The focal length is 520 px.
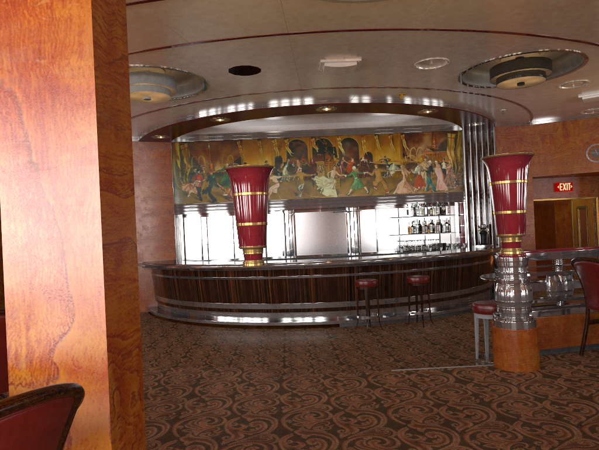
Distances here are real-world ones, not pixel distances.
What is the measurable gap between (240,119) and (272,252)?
3.29m

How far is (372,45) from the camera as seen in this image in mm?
5935

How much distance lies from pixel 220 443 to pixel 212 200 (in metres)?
8.65

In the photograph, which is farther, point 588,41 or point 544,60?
point 544,60

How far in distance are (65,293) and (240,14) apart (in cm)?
401

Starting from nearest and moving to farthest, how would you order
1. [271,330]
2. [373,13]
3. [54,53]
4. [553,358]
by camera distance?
[54,53]
[553,358]
[373,13]
[271,330]

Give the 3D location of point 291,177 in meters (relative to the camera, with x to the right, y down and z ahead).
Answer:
(-0.17, -1.18, 11.16)

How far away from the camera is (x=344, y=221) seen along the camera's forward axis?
1139 centimetres

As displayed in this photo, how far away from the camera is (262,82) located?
7.21 meters

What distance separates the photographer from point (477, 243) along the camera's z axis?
437 inches

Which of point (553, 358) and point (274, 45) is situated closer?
point (553, 358)

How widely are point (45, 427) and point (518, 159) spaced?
142 inches

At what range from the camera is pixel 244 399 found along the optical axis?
3513 mm

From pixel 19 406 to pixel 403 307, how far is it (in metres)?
7.89

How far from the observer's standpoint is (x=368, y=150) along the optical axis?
11203 mm

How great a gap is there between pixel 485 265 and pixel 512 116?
3065 millimetres

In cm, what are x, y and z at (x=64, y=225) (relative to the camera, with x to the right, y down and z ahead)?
(-75, -2, 165)

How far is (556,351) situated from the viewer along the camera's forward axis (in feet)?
14.2

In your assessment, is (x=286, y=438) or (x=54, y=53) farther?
(x=286, y=438)

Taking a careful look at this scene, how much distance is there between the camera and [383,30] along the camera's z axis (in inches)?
216

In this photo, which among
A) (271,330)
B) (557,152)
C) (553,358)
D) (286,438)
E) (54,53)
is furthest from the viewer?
(557,152)

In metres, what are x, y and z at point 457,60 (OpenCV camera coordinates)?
(2.02, -2.19, 6.63)

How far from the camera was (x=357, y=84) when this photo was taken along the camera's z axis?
7517 mm
